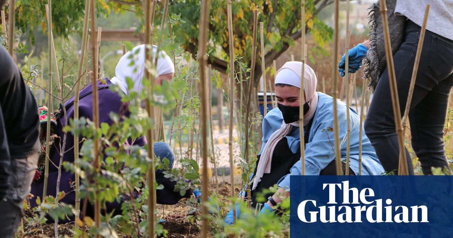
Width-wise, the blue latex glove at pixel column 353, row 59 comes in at 0.1 metres.
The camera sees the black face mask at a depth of 4.2 metres.
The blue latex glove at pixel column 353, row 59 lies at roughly 3.9 metres from the camera.
